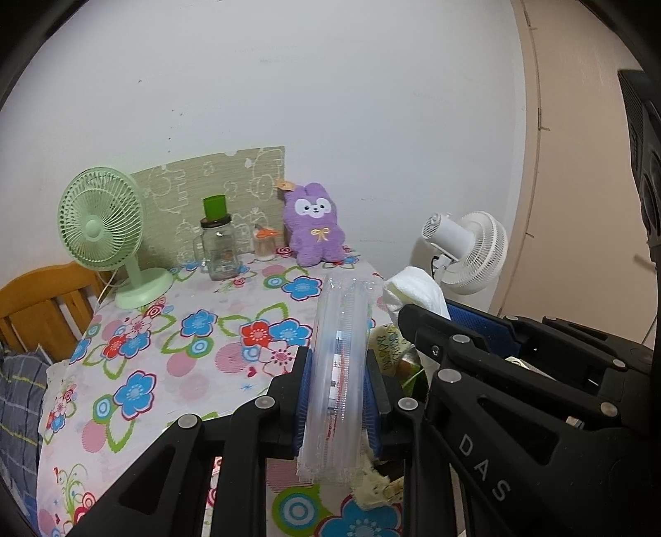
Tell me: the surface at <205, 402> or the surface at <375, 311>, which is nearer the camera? the surface at <205, 402>
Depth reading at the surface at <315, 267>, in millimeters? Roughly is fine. ~609mm
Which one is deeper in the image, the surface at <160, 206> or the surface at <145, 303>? the surface at <160, 206>
